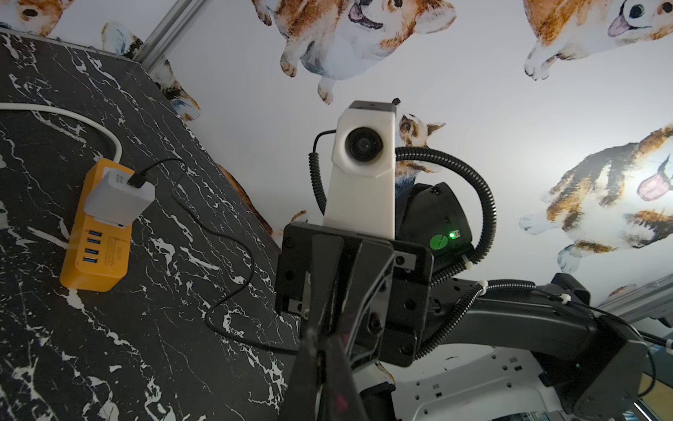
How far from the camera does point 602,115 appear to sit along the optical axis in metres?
0.554

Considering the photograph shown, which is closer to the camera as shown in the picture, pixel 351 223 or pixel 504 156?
pixel 351 223

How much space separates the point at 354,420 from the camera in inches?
2.55

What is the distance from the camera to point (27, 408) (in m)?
0.212

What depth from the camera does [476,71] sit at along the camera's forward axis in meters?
0.558

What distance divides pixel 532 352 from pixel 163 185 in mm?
578

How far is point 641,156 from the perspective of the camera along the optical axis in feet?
1.864

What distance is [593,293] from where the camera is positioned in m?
0.671

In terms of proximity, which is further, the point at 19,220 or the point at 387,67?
the point at 387,67

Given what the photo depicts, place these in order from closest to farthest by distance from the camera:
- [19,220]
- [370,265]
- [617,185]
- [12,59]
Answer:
[370,265]
[19,220]
[12,59]
[617,185]

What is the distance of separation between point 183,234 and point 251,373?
22.6 centimetres

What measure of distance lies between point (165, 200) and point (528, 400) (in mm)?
560

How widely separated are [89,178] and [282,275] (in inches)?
13.01

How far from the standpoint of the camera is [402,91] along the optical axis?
585 mm

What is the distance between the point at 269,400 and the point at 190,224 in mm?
287

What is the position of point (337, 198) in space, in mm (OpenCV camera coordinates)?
(0, -8, 166)

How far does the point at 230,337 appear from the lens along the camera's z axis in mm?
402

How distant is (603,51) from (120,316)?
0.857m

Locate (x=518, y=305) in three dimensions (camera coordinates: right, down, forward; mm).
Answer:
(189, 92, 303)

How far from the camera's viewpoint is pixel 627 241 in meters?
0.624

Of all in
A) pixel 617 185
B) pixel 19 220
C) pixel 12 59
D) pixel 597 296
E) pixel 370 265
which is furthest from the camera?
pixel 597 296

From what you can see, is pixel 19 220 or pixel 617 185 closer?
pixel 19 220

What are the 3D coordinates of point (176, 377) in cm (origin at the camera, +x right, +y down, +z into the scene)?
(-18.8, 18.2, 31.8)
